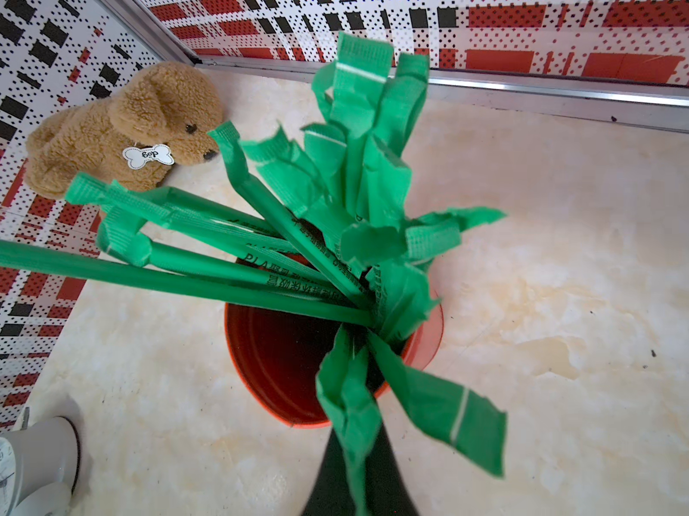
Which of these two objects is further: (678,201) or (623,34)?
(623,34)

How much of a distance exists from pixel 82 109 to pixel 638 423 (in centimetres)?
62.4

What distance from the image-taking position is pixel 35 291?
46.7 cm

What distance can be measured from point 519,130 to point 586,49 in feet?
0.305

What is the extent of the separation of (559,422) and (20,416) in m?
0.684

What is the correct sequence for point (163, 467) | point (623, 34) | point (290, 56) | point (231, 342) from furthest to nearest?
point (290, 56) → point (163, 467) → point (623, 34) → point (231, 342)

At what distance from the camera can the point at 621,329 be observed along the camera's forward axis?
0.698ft

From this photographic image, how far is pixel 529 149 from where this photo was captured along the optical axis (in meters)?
0.265

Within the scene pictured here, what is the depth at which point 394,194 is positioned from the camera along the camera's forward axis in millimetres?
79

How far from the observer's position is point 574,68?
0.282 m

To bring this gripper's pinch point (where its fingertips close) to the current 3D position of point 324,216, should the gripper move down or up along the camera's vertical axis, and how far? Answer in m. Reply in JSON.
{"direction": "up", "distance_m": 0.062}

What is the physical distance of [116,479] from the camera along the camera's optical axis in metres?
0.352

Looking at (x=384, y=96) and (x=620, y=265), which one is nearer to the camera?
(x=384, y=96)

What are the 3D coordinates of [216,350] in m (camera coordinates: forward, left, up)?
(0.344, 0.149, -0.100)

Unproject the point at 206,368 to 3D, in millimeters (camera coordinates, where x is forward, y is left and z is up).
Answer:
(343, 160, -120)

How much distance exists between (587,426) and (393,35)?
0.403m

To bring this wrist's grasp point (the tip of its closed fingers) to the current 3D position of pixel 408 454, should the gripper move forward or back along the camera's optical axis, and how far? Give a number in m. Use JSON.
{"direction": "forward", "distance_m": 0.150}

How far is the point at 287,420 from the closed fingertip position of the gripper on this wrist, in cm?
5.0

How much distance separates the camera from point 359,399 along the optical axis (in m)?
0.091

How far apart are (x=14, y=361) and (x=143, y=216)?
601 mm

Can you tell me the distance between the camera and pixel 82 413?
0.398 meters

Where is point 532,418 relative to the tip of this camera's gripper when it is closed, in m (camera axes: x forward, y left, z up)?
(0.125, -0.142, -0.066)

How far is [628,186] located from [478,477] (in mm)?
250

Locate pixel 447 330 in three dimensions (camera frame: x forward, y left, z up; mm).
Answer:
(256, -92, -60)

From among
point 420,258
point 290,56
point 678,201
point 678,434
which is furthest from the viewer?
point 290,56

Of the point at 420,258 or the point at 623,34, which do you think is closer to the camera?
the point at 420,258

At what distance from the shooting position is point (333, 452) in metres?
0.073
